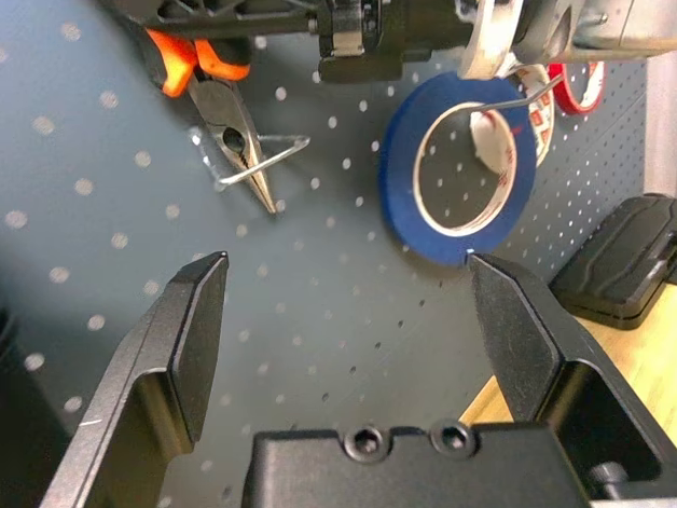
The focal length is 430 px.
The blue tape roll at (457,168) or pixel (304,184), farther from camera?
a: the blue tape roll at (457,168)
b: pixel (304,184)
a
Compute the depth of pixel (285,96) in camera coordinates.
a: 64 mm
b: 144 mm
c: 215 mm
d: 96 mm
c
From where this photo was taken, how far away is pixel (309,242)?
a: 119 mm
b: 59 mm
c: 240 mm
c
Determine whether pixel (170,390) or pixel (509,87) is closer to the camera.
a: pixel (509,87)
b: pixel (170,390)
b
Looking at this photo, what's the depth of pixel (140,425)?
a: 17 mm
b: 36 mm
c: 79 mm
c
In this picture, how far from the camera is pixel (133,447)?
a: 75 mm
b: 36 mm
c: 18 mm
a
